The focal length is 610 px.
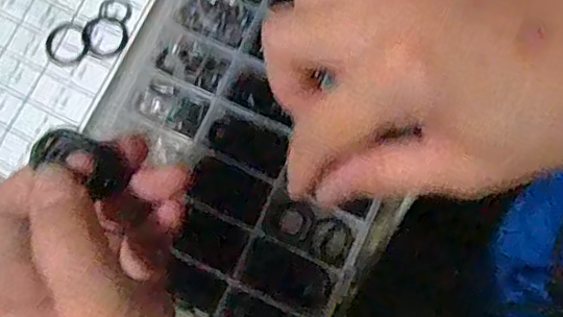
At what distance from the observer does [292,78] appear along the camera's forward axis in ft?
0.71

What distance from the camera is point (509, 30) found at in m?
0.18

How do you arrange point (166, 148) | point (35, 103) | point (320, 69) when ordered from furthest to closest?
1. point (35, 103)
2. point (166, 148)
3. point (320, 69)

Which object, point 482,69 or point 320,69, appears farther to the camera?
point 320,69

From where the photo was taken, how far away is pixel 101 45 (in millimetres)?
316

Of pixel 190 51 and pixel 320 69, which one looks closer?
pixel 320 69

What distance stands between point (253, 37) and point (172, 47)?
4.0cm

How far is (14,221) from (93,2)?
0.17 m

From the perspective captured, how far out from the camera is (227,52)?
0.28 m

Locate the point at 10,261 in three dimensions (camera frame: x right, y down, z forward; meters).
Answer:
(-0.082, 0.031, 0.183)

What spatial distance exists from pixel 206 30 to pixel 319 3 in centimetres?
8.5

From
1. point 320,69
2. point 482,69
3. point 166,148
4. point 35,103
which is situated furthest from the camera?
point 35,103

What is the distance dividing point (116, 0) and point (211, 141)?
10.2cm

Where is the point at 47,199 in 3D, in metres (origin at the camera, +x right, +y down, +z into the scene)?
(-0.069, 0.012, 0.177)

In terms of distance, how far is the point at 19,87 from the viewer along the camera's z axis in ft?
1.04

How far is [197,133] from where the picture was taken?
0.917 feet

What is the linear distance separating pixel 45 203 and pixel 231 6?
0.14m

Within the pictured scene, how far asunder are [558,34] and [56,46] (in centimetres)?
24.4

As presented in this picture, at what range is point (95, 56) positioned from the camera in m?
0.32

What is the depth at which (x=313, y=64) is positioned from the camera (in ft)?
0.69

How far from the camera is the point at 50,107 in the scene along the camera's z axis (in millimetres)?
312

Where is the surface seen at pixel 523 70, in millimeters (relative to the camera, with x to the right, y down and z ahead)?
(71, -26, 180)
